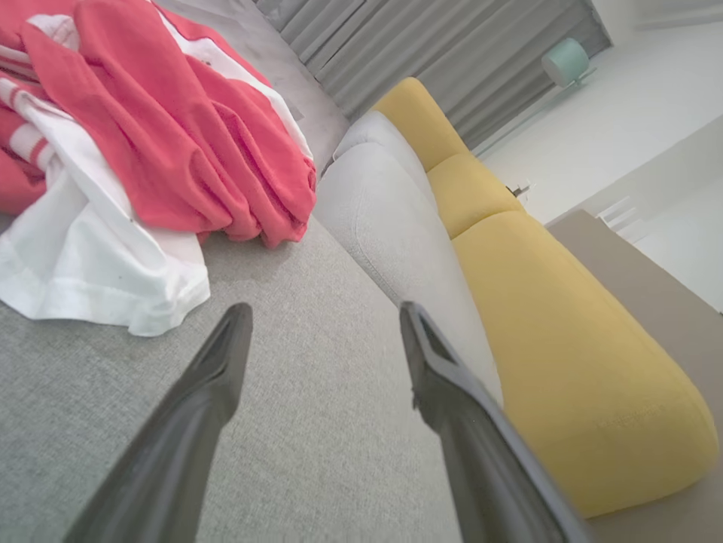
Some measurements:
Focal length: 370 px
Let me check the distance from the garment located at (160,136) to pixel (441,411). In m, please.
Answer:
approx. 0.173 m
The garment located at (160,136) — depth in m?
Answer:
approx. 0.169 m
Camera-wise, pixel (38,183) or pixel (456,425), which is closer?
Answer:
pixel (456,425)
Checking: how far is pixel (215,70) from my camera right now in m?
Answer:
approx. 0.223 m
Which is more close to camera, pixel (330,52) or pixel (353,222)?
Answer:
pixel (353,222)
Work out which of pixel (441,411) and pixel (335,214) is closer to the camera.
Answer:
pixel (441,411)
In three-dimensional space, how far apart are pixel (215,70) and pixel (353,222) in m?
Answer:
approx. 0.509 m
